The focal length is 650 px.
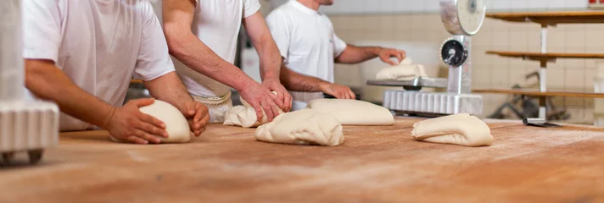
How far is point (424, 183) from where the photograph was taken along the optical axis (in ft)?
3.51

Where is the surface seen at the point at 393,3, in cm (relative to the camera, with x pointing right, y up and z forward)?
(87, 93, 623)

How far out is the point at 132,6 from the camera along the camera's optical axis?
196 centimetres

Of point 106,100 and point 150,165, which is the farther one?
point 106,100

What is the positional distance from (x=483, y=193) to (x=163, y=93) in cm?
125

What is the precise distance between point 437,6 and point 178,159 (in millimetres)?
5066

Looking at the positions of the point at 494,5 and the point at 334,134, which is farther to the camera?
the point at 494,5

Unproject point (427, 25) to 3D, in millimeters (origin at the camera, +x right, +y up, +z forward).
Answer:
(1173, 707, 6090)

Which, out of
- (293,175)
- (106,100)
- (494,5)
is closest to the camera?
(293,175)

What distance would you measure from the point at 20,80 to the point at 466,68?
2.12m

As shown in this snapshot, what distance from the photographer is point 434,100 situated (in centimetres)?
276

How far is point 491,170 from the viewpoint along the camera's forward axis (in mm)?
1258

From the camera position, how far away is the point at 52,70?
149 centimetres

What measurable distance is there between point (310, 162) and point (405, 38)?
5074mm

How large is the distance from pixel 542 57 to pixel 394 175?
3214mm

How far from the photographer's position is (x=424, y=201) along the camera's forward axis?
0.93 m

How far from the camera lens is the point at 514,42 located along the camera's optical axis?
18.7 feet

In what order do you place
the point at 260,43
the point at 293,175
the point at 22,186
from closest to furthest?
the point at 22,186, the point at 293,175, the point at 260,43

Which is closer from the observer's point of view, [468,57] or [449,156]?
[449,156]

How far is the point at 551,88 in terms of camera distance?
552cm

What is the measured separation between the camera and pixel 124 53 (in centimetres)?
196

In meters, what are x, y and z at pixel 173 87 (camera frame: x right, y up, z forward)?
(-0.40, 0.04, 2.03)
